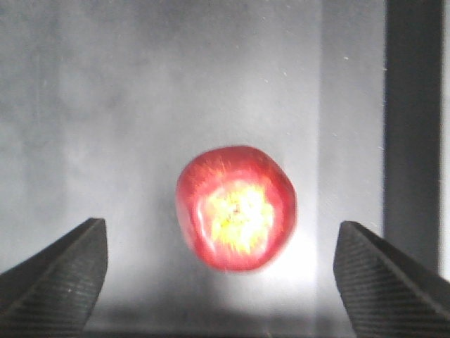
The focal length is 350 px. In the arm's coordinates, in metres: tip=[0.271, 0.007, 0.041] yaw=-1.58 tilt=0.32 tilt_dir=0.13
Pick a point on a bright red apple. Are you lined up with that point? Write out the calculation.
Bright red apple: pixel (236, 204)
Where the gripper would land: (229, 210)
Gap right in the picture ≈ 0.004 m
Gap up in the picture ≈ 0.003 m
Picture right, in the arm's axes = (cos(yaw), sin(yaw)) = (cos(-1.58), sin(-1.58)) = (-0.009, -1.000)
Picture up, in the arm's axes = (-sin(yaw), cos(yaw)) = (1.000, -0.009)
Move = gap right × picture right + gap up × picture up = 0.004 × (-0.009, -1.000) + 0.003 × (1.000, -0.009) = (0.003, -0.004) m
Goal = tip + move = (0.271, 0.007) + (0.003, -0.004) = (0.274, 0.003) m
Distance to move = √(0.003² + (-0.004)²) = 0.005 m
Lined up (within 0.02 m)? 0.005 < 0.02, so yes
